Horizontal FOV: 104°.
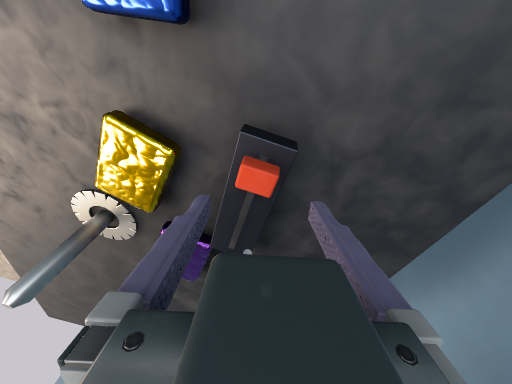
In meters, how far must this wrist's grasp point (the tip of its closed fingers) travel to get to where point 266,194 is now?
0.03

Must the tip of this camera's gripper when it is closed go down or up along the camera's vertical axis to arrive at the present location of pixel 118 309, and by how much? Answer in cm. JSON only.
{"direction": "down", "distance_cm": 2.5}

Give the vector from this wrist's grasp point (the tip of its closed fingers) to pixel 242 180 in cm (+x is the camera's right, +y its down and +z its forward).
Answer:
(-1.7, -2.3, 2.6)

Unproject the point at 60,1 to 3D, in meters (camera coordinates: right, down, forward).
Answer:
(-0.166, -0.162, 0.172)

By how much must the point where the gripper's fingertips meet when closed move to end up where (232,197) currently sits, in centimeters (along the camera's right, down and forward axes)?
(-3.1, -0.6, 6.8)

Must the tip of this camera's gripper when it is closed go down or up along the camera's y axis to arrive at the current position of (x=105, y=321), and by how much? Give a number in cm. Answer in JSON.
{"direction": "down", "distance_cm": 2.7}

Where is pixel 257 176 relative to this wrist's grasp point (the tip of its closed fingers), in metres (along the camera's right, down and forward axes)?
(-0.002, -0.027, 0.021)

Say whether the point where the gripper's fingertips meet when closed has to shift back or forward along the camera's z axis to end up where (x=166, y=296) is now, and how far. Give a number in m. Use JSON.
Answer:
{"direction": "back", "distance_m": 0.083}

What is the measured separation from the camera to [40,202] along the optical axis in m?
0.32

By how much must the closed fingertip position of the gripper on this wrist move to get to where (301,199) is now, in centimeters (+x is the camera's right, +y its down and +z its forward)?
(5.4, -0.3, 8.8)

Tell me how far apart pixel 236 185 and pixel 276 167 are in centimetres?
4.3

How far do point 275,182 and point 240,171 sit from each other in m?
0.03

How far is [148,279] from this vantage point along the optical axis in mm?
79

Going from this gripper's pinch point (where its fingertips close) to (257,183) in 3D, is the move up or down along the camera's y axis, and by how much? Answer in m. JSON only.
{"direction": "up", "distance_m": 0.021}

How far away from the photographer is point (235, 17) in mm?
164

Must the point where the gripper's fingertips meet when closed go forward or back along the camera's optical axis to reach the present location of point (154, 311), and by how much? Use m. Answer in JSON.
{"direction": "back", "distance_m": 0.111}

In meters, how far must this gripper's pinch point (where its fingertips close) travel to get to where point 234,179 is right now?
0.07

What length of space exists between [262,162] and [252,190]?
0.03 metres

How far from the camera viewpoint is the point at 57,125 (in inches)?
9.45

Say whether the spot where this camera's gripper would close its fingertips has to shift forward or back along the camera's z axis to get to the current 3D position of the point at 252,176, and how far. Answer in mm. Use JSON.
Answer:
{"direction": "forward", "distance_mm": 22}
